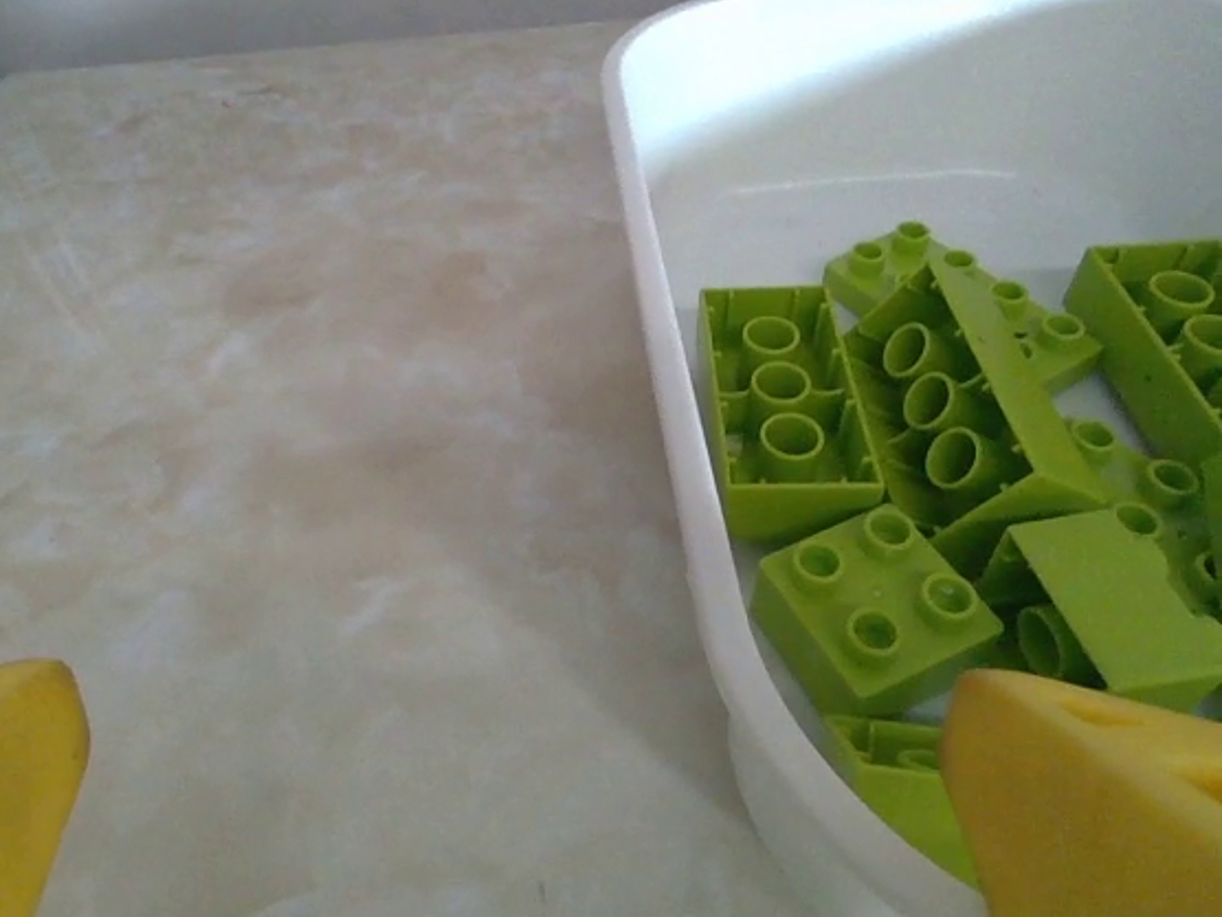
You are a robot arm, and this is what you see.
[request] Does the right side of the frame lie nearer to the lime green lego at (867,614) than the left side does?
[reply] yes
[request] Would lifting the lime green lego at (867,614) straight up in the picture leave it on the right side of the image?
[reply] yes
[request] Nudging the white tub at (1029,113) so it sits nearer the image's vertical centre line means moving it which way, right or left?
[reply] left
